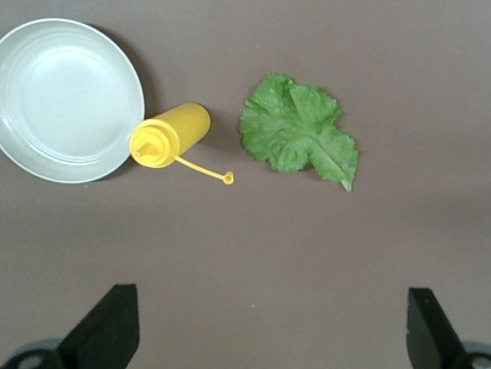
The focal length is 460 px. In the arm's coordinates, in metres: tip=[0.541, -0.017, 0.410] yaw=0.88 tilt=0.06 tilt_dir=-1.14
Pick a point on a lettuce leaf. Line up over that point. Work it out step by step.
Lettuce leaf: pixel (287, 127)
Going straight down, the gripper lands at: (303, 124)
Offset right in the picture: about -0.020 m
Offset up in the picture: about -0.005 m
Picture right, in the arm's axes = (cos(yaw), sin(yaw)) = (cos(0.88), sin(0.88)) = (0.637, 0.771)
Picture up, in the arm's axes = (-sin(yaw), cos(yaw)) = (-0.771, 0.637)
Move = offset right * picture right + offset up * picture up = -0.020 * (0.637, 0.771) + (-0.005) * (-0.771, 0.637) = (-0.009, -0.019) m
Target = tip + move = (0.541, -0.017) + (-0.009, -0.019) = (0.532, -0.036) m
Length of the move = sqrt((-0.009)^2 + (-0.019)^2) = 0.021 m
Already lined up (within 0.02 m)? 0.021 >= 0.02, so no
